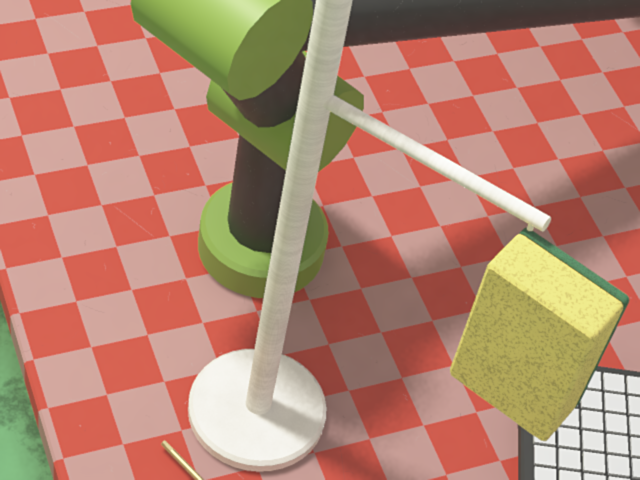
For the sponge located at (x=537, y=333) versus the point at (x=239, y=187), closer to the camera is the sponge located at (x=537, y=333).
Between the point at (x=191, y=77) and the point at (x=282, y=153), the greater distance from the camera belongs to the point at (x=191, y=77).
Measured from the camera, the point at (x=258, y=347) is 44.6 inches away.
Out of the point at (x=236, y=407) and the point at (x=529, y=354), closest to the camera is the point at (x=529, y=354).
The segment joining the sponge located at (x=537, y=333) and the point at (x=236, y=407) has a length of 14.7 inches.
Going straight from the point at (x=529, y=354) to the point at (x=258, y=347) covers 11.4 inches.
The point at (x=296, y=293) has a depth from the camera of 50.7 inches.
